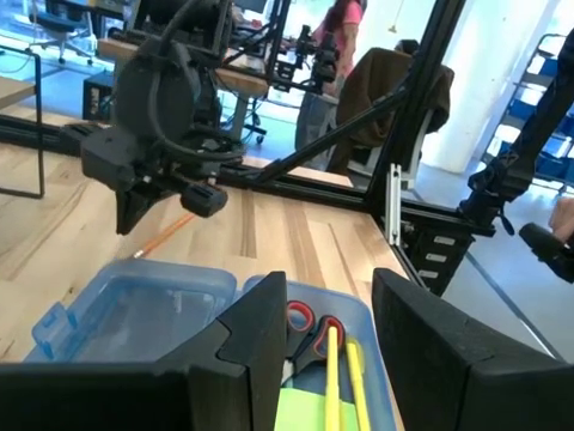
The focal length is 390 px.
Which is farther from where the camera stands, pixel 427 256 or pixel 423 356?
pixel 427 256

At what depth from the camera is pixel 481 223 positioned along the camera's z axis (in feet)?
2.64

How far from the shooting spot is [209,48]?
1.114 ft

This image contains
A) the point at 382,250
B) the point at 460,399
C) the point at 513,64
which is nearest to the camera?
the point at 460,399

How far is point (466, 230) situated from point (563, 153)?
4.51 m

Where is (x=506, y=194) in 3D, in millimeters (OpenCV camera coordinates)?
(433, -41, 755)

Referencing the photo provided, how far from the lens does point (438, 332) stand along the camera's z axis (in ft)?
0.22

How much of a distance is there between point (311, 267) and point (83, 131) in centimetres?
31.7

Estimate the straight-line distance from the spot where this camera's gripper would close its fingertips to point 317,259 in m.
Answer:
0.45

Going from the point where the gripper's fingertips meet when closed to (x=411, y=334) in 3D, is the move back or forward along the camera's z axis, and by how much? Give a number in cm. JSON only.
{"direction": "back", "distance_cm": 3.1}

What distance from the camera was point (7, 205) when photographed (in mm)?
474

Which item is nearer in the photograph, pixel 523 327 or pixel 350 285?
pixel 350 285

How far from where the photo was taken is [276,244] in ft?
1.84

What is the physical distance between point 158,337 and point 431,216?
59.8 centimetres

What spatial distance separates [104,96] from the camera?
230.9cm

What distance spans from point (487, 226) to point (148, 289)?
69.7 centimetres

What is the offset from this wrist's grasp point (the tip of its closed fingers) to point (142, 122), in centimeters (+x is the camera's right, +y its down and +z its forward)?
(-12.7, -9.4, 20.2)

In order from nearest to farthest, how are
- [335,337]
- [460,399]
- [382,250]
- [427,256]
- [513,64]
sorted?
[460,399] → [335,337] → [382,250] → [427,256] → [513,64]

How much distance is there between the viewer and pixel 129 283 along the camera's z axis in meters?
0.41

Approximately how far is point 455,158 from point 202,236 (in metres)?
4.32

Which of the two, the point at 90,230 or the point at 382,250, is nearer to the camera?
the point at 90,230

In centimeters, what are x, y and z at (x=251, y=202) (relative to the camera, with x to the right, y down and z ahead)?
(-6.0, -2.1, 66.0)

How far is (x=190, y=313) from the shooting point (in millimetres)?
393

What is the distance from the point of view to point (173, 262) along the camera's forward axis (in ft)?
1.42

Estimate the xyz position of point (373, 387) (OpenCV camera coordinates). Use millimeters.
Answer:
(82, 162, 361)

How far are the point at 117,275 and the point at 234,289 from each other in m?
0.12

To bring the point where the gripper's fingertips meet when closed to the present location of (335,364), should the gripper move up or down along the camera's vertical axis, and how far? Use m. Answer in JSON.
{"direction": "down", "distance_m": 0.119}
